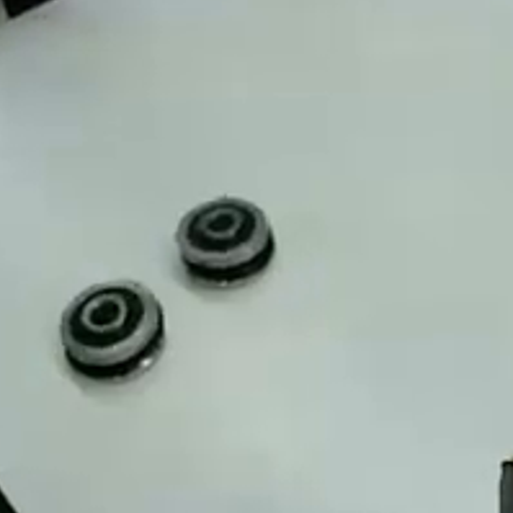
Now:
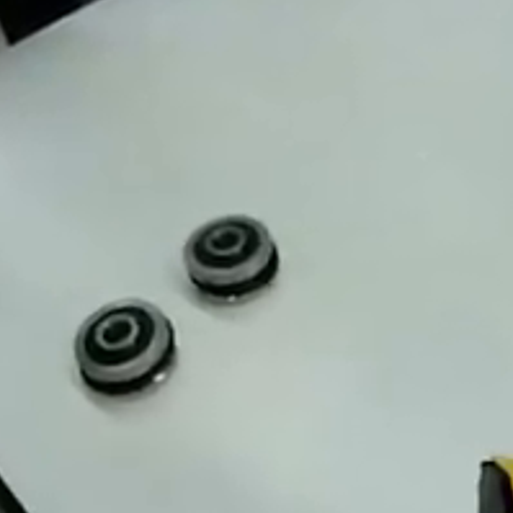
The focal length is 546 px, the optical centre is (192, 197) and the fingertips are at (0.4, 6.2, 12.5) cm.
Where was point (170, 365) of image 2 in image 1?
[159, 349]
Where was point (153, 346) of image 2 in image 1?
[141, 329]
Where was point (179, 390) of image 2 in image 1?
[167, 374]
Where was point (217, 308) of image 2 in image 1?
[209, 291]
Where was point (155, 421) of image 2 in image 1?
[142, 405]
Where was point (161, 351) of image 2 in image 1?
[149, 335]
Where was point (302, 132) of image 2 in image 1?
[304, 116]
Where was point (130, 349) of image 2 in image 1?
[117, 331]
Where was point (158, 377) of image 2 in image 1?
[145, 361]
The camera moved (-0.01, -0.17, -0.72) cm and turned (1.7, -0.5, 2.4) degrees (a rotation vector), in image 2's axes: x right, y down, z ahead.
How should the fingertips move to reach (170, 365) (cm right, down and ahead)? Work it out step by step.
In image 1: (159, 349)
Lens distortion: small
With the camera's turn undone = (159, 349) rotated by (-1.7, 0.5, -2.4) degrees = (170, 368)
Shift in y = 368 − 365 = 3 px, too small to triangulate
Estimated depth ≈ 22.5 cm
Right of the camera ≈ -0.9 cm
Down from the camera ≈ 7.2 cm
From the fingertips = (right, down, depth) − fingertips = (-0.9, 7.2, 22.5) − (0.4, 6.2, 12.5) = (-1.3, 1.0, 10.0) cm
If I closed now, would that point be between the fingertips? no
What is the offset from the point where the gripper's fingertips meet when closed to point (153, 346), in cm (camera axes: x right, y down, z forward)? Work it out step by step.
In image 1: (141, 329)
Lens distortion: small
With the camera's turn undone = (141, 329) rotated by (-1.7, 0.5, -2.4) degrees = (151, 348)
Shift in x = 151 − 153 = -2 px, too small to triangulate
Estimated depth ≈ 21.2 cm
Right of the camera ≈ -1.6 cm
Down from the camera ≈ 6.0 cm
From the fingertips = (right, down, depth) − fingertips = (-1.6, 6.0, 21.2) − (0.4, 6.2, 12.5) = (-2.0, -0.2, 8.7) cm
If I closed now, would that point be between the fingertips? no
